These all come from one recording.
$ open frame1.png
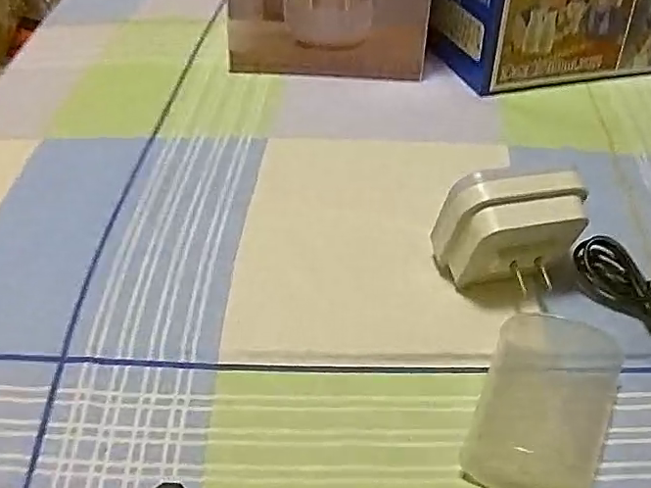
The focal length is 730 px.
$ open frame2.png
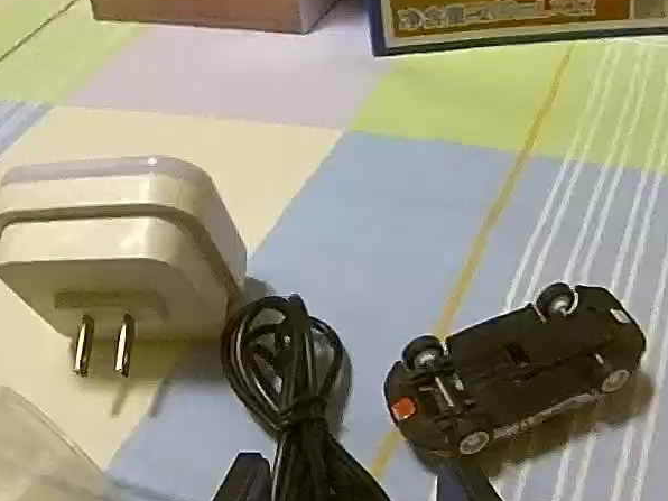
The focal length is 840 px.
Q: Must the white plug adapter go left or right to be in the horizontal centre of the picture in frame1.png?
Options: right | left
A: left
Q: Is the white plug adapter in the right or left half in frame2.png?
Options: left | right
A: left
